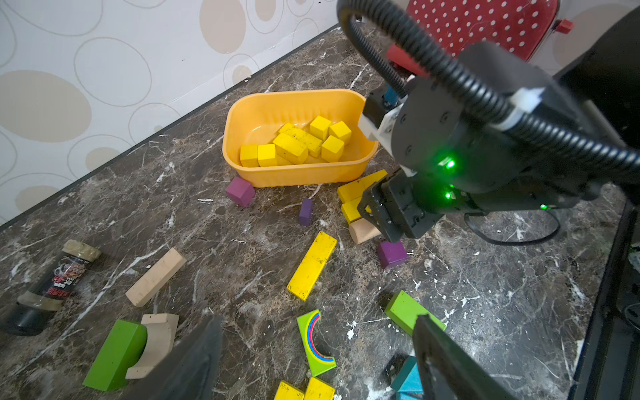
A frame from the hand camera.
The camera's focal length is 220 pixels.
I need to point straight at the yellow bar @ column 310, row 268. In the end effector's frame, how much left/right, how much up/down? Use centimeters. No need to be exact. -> Left: 1 cm / down: 13 cm.
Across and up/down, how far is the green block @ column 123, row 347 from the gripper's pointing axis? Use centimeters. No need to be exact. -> Left: 22 cm / down: 17 cm.
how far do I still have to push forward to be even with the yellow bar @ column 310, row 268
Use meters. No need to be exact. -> 0.17 m.
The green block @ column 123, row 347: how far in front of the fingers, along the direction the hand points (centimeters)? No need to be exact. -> 9 cm.
